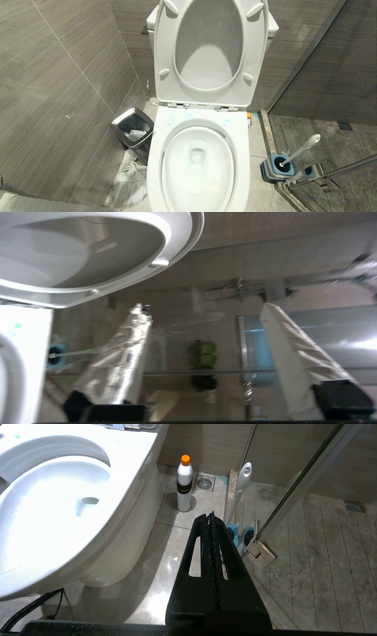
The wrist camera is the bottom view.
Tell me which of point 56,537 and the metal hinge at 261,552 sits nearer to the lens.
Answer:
the metal hinge at 261,552
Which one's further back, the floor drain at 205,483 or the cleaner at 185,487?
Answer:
the floor drain
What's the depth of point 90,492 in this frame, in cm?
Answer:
61.6 cm
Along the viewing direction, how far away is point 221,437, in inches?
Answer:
31.4 in
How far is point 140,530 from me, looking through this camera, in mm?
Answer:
720 mm
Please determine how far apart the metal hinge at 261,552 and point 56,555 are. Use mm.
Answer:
426 mm
